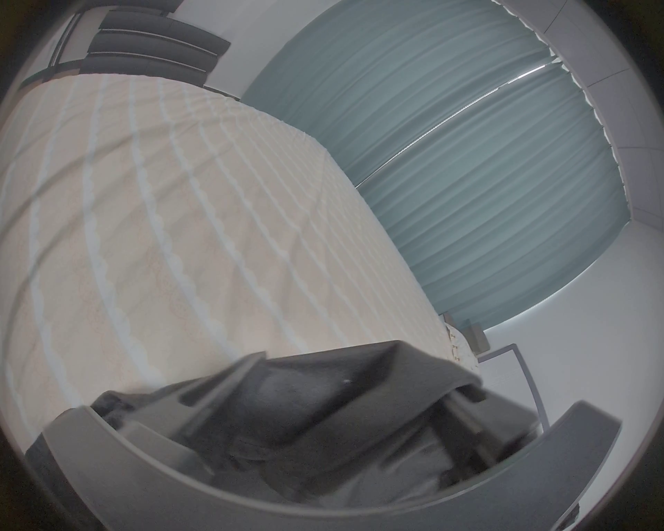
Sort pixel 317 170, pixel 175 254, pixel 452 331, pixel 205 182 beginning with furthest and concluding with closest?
1. pixel 452 331
2. pixel 317 170
3. pixel 205 182
4. pixel 175 254

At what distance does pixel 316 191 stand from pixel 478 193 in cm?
123.0

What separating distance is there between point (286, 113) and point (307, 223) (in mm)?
1619

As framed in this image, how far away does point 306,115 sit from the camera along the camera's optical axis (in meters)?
1.261

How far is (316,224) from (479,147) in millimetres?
1386

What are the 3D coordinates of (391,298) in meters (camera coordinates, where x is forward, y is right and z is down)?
(0.570, 0.200, 0.110)

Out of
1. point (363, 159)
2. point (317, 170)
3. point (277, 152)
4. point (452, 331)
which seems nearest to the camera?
point (277, 152)

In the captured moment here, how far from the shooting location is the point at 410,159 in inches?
44.06

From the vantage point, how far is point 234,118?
382 mm

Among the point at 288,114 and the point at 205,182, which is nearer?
the point at 205,182

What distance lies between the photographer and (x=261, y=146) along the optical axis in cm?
42.0

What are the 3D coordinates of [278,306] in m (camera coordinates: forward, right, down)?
(0.230, -0.070, 0.054)

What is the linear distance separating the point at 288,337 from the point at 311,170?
587 millimetres

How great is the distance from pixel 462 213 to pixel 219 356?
151.4 cm

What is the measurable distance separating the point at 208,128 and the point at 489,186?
157.6cm

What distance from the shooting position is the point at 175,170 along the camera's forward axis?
18.9 cm

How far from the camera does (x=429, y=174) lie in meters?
1.109

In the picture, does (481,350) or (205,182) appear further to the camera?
(481,350)

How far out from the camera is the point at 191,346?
12.9 centimetres

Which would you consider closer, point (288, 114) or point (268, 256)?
point (268, 256)

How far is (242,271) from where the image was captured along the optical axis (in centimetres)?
21.4

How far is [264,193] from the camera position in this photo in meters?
0.328

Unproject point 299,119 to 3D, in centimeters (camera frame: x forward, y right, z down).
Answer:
(129.6, -27.4, -127.3)
